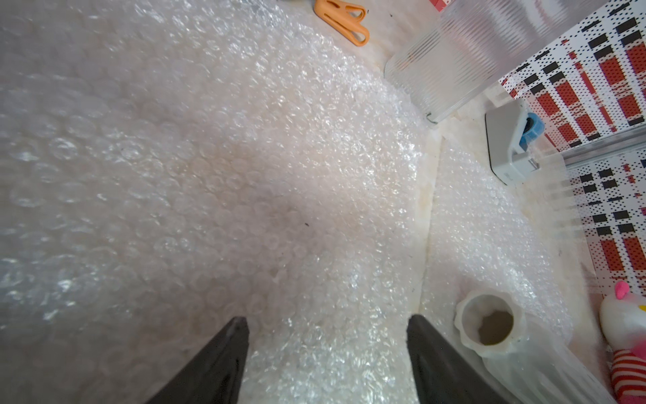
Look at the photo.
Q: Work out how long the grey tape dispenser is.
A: About 11.8 cm
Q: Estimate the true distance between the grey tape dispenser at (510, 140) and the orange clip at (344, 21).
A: About 28.6 cm
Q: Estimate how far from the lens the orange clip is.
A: About 21.5 cm
